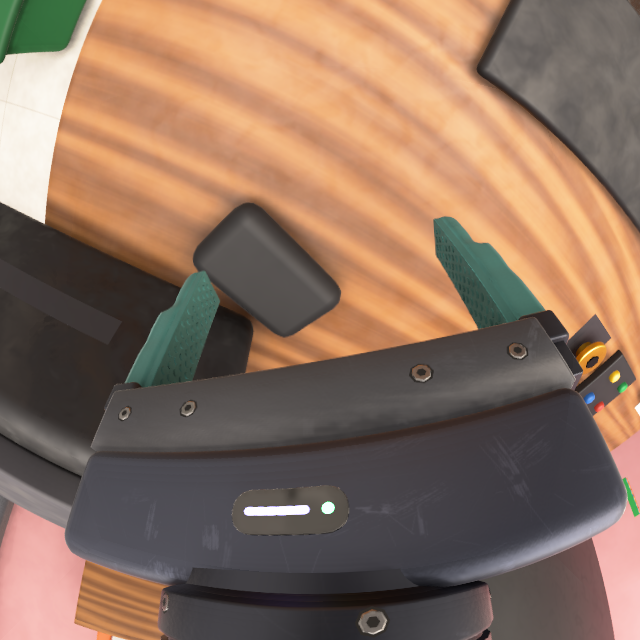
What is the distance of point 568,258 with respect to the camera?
312 millimetres

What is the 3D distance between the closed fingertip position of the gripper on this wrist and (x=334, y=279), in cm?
18.6

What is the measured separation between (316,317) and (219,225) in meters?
0.131

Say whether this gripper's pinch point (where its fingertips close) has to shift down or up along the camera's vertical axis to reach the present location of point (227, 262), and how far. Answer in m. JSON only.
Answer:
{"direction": "up", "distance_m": 0.024}

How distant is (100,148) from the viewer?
230 mm

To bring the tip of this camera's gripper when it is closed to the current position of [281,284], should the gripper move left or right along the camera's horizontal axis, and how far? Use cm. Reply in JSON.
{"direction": "left", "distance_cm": 3.5}

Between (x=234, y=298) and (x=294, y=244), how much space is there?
8.0cm

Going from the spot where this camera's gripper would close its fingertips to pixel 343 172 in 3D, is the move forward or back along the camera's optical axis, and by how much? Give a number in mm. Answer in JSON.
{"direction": "forward", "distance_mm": 113}

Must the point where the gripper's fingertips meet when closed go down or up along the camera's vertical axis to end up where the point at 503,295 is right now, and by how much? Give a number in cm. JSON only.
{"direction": "down", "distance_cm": 2.1}

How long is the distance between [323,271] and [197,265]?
12.0 centimetres

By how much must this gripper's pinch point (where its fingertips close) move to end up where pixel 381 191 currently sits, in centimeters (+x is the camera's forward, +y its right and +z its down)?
(12.4, 5.6, -8.8)

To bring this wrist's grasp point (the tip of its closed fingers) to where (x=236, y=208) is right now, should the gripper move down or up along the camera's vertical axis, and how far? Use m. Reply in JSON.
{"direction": "up", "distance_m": 0.068}

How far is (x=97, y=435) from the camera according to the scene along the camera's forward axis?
0.215 ft

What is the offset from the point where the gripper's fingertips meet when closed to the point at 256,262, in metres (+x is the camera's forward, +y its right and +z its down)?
(0.131, -0.056, -0.023)

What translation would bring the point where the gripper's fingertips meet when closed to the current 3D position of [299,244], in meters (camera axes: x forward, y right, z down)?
(0.159, -0.019, -0.045)

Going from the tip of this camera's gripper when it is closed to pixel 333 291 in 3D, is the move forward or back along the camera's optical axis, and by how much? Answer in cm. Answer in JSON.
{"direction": "forward", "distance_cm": 16.1}

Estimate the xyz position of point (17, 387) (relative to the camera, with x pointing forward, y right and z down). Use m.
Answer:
(0.156, -0.216, 0.048)

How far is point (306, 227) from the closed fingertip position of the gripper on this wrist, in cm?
15.9

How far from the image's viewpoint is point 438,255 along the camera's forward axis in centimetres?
14.1

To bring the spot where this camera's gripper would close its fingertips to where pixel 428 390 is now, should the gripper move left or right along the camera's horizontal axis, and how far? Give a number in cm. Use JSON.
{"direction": "right", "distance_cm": 2.0}
